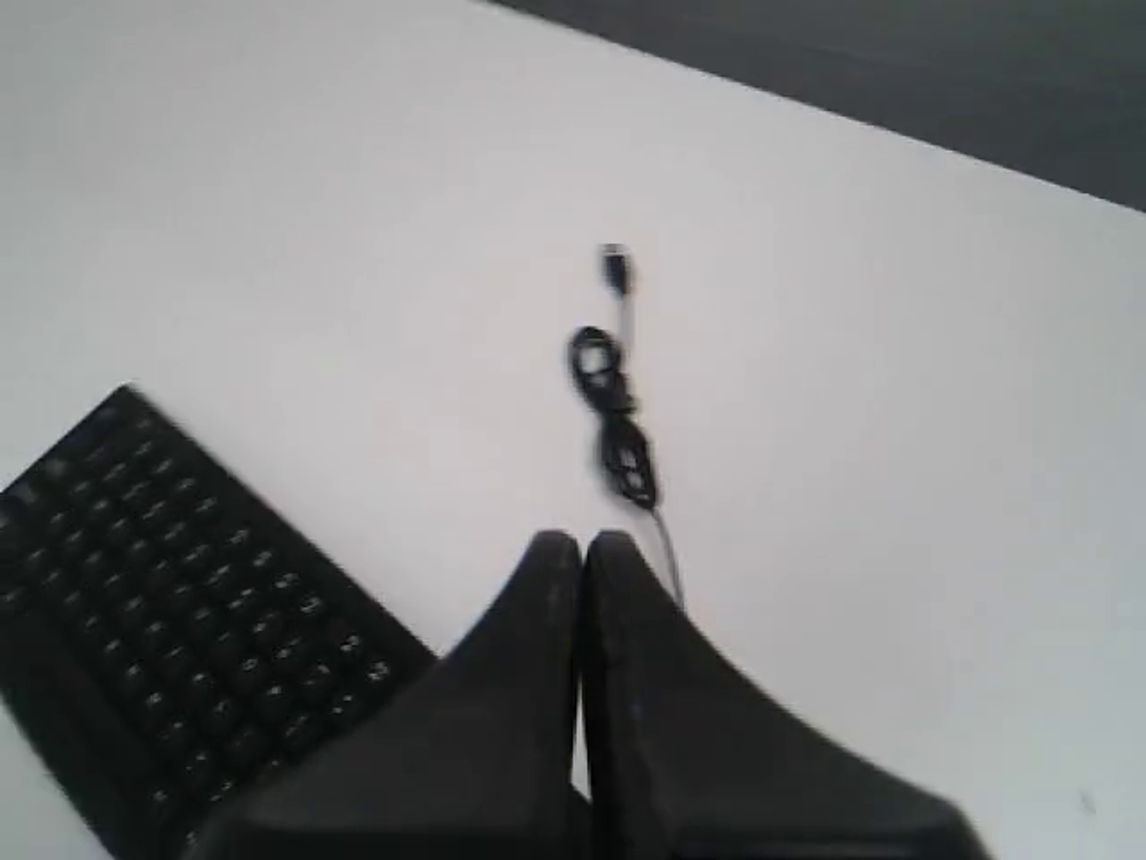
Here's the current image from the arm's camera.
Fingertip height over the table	10.8 inches
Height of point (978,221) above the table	0.0 inches
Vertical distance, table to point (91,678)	0.8 inches
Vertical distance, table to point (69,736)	0.7 inches
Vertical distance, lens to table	15.4 inches
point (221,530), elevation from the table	0.9 inches
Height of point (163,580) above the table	0.8 inches
